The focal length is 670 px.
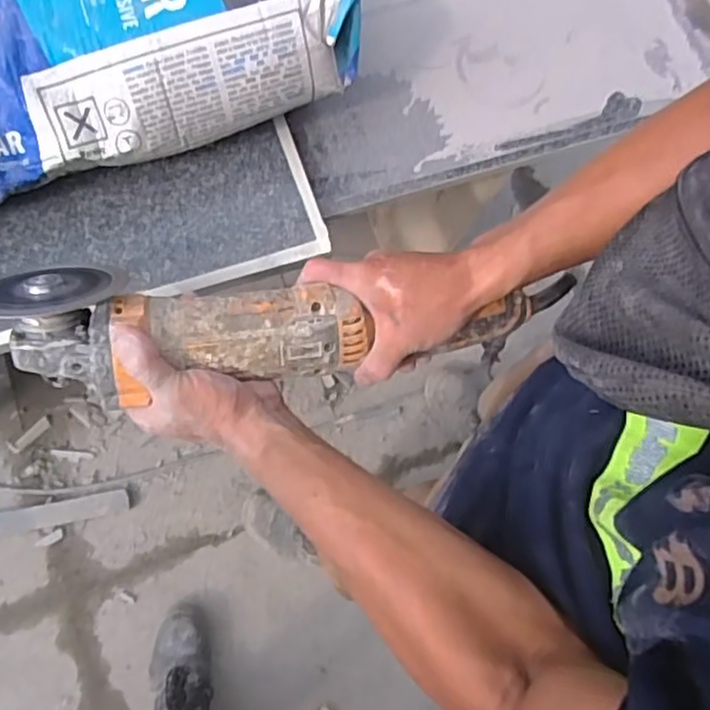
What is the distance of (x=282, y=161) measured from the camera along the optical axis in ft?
1.967

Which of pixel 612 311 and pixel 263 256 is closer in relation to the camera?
pixel 612 311

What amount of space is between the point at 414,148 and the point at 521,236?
0.233 m

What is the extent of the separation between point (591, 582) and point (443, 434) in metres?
0.980

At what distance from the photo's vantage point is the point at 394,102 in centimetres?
64.8

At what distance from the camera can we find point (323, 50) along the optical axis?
51.3 centimetres

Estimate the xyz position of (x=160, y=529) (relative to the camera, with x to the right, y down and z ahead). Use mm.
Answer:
(-376, 325, 1241)

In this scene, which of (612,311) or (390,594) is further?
(390,594)

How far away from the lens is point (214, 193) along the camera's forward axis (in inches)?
22.94

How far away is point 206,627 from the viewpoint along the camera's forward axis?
122.2 centimetres

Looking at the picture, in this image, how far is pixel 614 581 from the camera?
0.366 meters

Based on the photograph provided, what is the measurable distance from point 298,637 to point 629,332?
111.9cm

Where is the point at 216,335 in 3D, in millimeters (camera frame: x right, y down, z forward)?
(-96, -14, 440)

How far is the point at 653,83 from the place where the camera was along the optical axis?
68.2cm

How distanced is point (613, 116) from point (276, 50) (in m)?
0.357

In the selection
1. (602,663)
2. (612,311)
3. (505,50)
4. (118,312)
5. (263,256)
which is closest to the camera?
(612,311)

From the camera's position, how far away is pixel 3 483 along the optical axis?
1193 mm

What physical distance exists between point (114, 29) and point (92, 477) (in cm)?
94.7

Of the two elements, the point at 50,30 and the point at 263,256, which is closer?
the point at 50,30

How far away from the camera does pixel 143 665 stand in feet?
3.880

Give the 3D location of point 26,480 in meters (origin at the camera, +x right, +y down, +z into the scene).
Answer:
(-0.625, 0.235, 1.201)

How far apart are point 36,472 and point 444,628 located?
1.059 meters

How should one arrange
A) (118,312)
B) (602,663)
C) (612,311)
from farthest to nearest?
(118,312)
(602,663)
(612,311)
